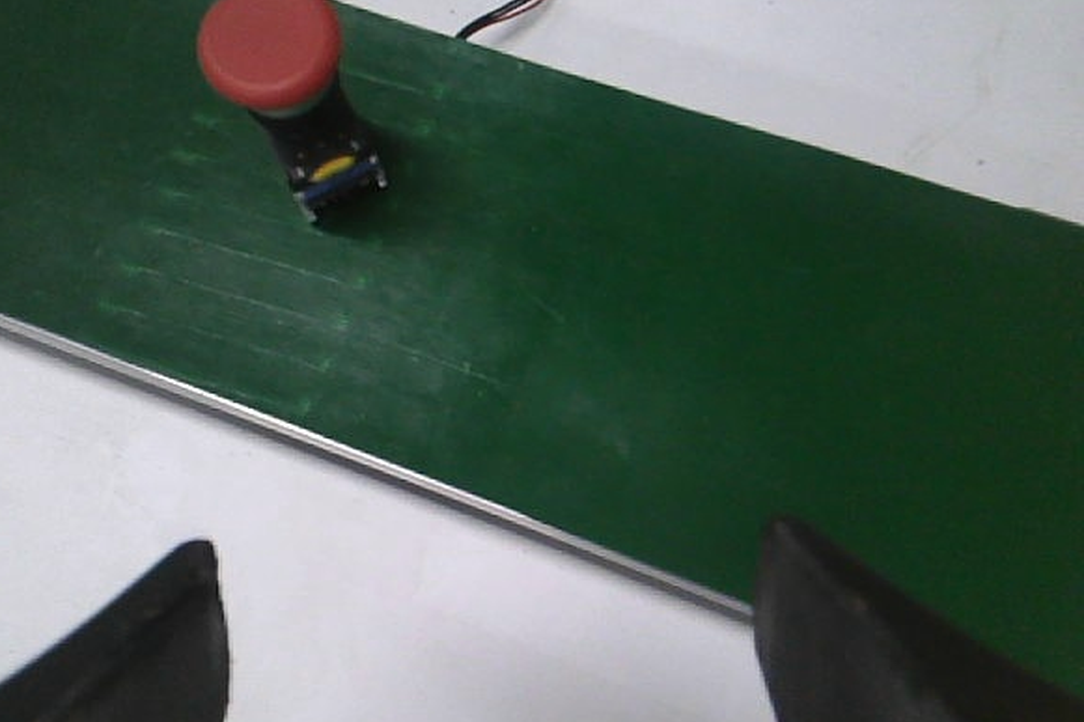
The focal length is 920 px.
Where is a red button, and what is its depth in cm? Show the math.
Position in the image: (269, 40)
Edge pixels: (198, 43), (340, 43)
Span in pixels = 340 - 198 = 142 px
Actual span: about 3.5 cm
Distance from the camera = focal length * actual span / span in pixels = 920 * 3.5 / 142 = 22.7 cm
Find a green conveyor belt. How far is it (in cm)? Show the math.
Position in the image: (659, 325)
Edge pixels: (436, 477), (558, 73)
Span in pixels = sqrt((558 - 436)^2 + (477 - 73)^2) = 422 px
Actual span: about 14.3 cm
Distance from the camera = focal length * actual span / span in pixels = 920 * 14.3 / 422 = 31.2 cm
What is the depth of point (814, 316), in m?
0.289
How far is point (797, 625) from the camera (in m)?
0.101
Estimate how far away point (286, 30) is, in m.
0.228
